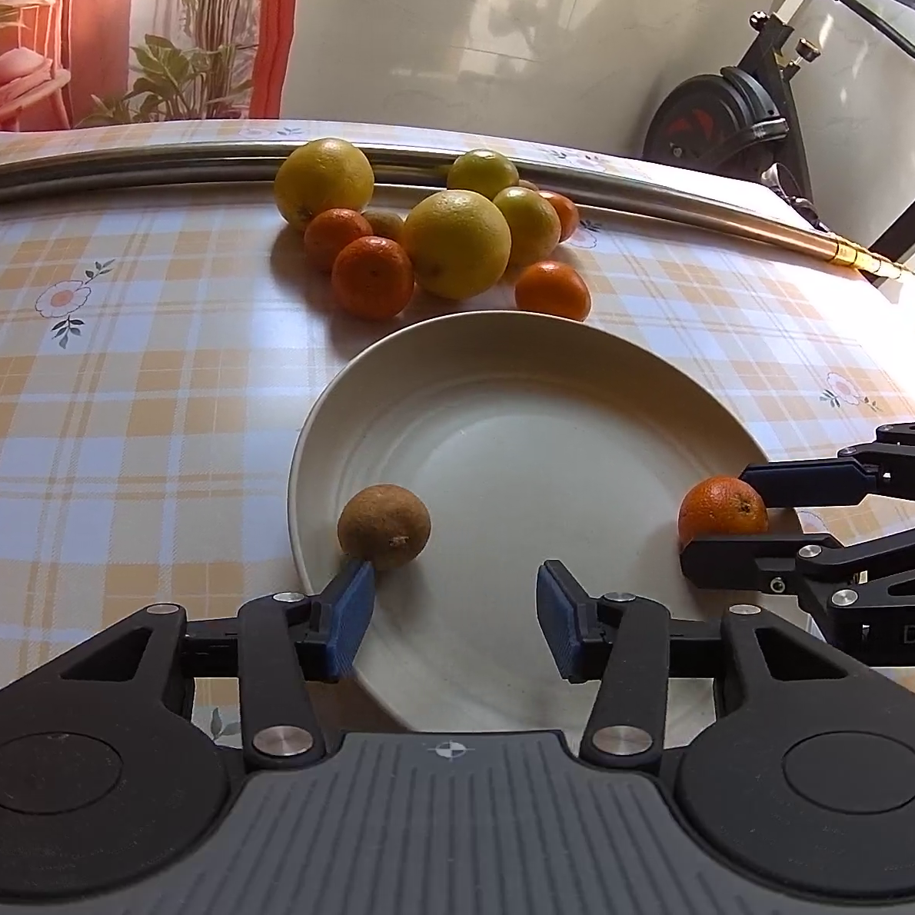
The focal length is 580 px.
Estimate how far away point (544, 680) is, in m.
0.172
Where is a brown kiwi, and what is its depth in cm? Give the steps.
Pixel: (384, 520)
Opposite edges: (344, 506), (424, 545)
Size in pixels = √((424 − 344)² + (545 − 506)²) = 89 px
Actual size ≈ 2.7 cm
Depth = focal length × actual size ÷ size in pixels = 580 × 2.7 ÷ 89 = 17.6 cm
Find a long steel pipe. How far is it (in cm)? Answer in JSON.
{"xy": [213, 160], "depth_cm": 31.9}
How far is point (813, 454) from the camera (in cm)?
28.1
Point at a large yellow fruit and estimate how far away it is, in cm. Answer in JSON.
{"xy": [456, 240], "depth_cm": 26.1}
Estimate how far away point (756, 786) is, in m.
0.047
